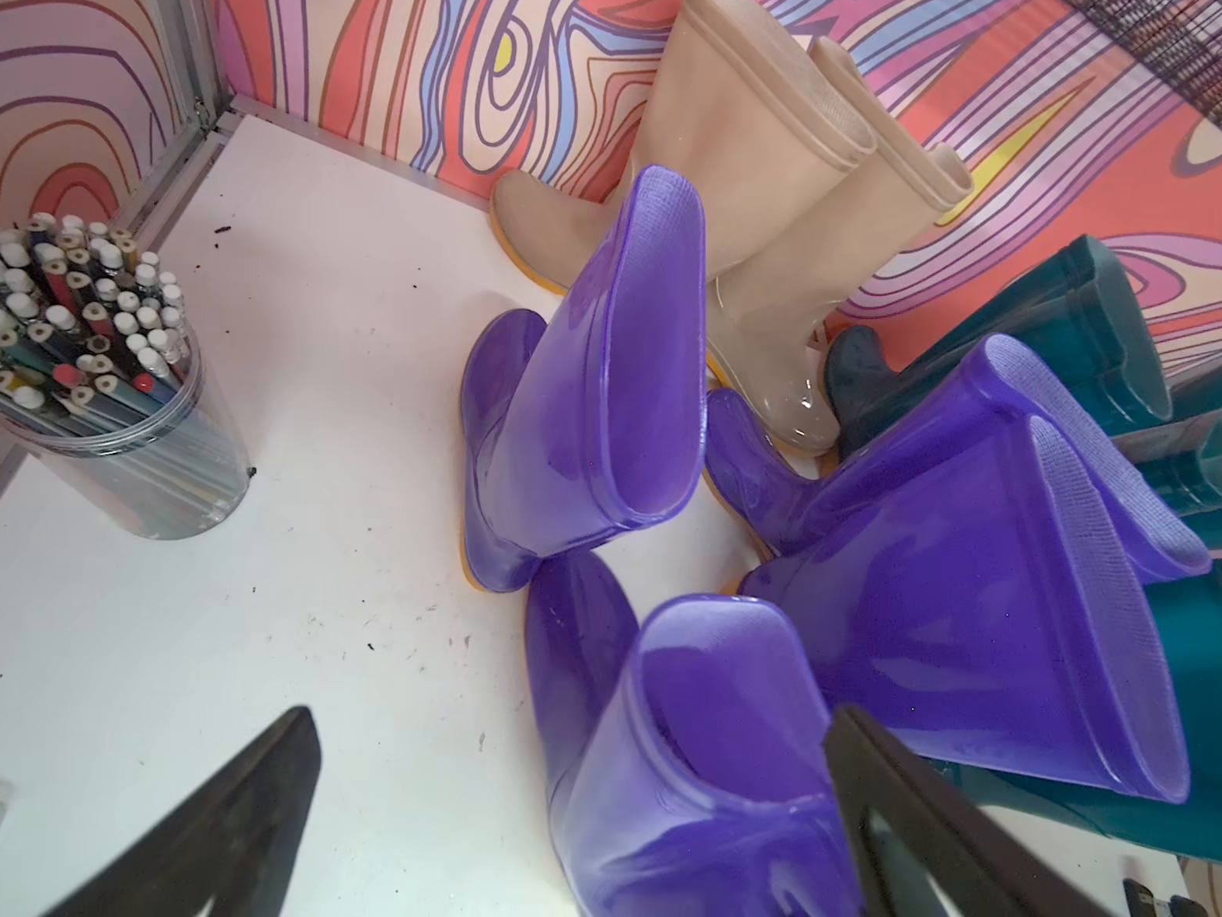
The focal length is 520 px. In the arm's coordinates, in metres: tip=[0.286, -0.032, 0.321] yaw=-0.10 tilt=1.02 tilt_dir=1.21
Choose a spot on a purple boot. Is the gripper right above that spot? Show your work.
Purple boot: pixel (1000, 387)
Where the gripper would land: (392, 744)
Offset right in the image ≈ 0.286 m
Offset up in the image ≈ 0.167 m
Image right, in the arm's axes = (cos(yaw), sin(yaw)) = (cos(-0.10), sin(-0.10)) = (0.995, -0.100)
Image up, in the arm's axes = (-sin(yaw), cos(yaw)) = (0.100, 0.995)
Move = offset right × image right + offset up × image up = 0.286 × (0.995, -0.100) + 0.167 × (0.100, 0.995) = (0.301, 0.138) m
Target = tip + move = (0.286, -0.032) + (0.301, 0.138) = (0.587, 0.106) m
Distance to move = √(0.301² + 0.138²) = 0.331 m
Lined up (within 0.02 m)? 0.331 ≥ 0.02, so no
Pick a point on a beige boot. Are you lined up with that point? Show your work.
Beige boot: pixel (746, 122)
Where the gripper would land: (392, 744)
Offset right in the image ≈ 0.157 m
Offset up in the image ≈ 0.353 m
Image right, in the arm's axes = (cos(yaw), sin(yaw)) = (cos(-0.10), sin(-0.10)) = (0.995, -0.100)
Image up, in the arm's axes = (-sin(yaw), cos(yaw)) = (0.100, 0.995)
Move = offset right × image right + offset up × image up = 0.157 × (0.995, -0.100) + 0.353 × (0.100, 0.995) = (0.192, 0.336) m
Target = tip + move = (0.286, -0.032) + (0.192, 0.336) = (0.478, 0.304) m
Distance to move = √(0.192² + 0.336²) = 0.387 m
Lined up (within 0.02 m)? 0.387 ≥ 0.02, so no
